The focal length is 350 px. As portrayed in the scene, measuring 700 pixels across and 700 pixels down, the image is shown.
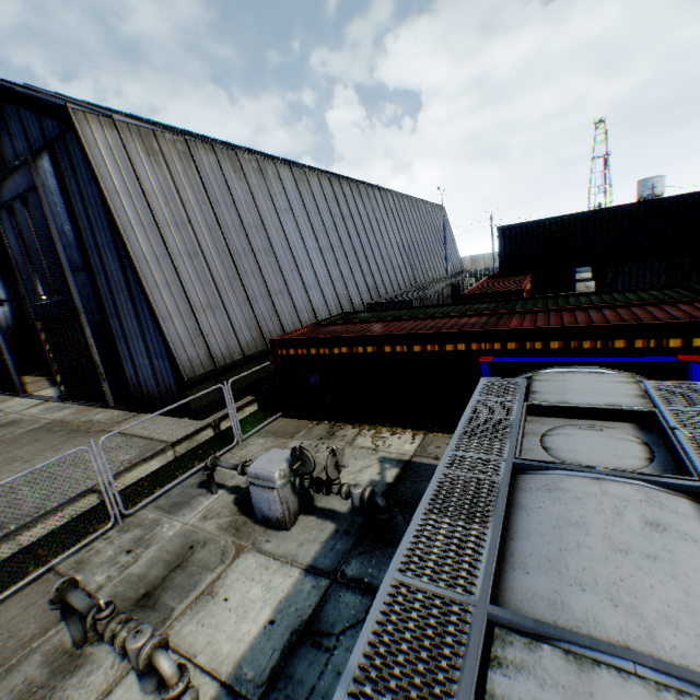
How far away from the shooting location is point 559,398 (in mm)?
4543

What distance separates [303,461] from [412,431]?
14.8 feet

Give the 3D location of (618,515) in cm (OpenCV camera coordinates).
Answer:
(197, 122, 257)

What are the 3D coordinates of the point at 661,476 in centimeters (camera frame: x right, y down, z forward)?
(258, 105, 290)

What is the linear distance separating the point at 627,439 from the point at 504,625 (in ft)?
8.99

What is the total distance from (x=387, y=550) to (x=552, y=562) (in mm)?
4630

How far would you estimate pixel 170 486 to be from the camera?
364 inches

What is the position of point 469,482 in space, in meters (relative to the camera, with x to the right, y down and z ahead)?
(1.09, 1.21, 3.18)

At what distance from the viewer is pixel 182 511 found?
838 cm

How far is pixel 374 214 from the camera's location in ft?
97.4

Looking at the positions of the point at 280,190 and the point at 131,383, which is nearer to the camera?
the point at 131,383

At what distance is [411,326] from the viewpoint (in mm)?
11125

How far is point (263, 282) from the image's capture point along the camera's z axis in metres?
16.8

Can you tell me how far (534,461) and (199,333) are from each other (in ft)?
41.5

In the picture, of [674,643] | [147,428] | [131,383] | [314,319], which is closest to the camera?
[674,643]

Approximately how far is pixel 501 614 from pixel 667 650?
0.75m

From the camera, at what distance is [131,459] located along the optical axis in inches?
408

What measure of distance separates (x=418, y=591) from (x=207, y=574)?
5783 millimetres

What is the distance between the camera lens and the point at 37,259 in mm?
15539

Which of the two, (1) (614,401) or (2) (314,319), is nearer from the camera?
(1) (614,401)

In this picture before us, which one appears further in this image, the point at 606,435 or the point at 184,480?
the point at 184,480

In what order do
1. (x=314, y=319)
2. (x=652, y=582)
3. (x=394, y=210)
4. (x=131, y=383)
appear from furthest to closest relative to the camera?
1. (x=394, y=210)
2. (x=314, y=319)
3. (x=131, y=383)
4. (x=652, y=582)

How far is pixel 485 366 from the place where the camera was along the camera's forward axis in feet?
20.3
